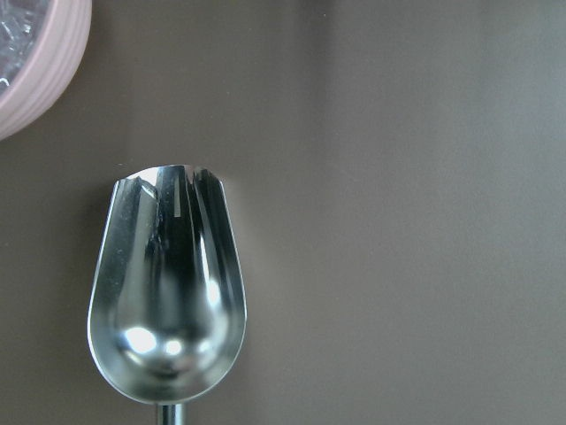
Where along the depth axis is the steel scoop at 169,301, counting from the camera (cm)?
26.4 cm.

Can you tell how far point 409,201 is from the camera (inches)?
11.2 in.

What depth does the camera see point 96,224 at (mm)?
Point 96,224 sits about 285 mm away.

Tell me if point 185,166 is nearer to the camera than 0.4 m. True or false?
True

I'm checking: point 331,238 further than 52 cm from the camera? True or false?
False

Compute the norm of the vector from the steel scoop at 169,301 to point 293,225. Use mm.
Best guess: 96 mm.

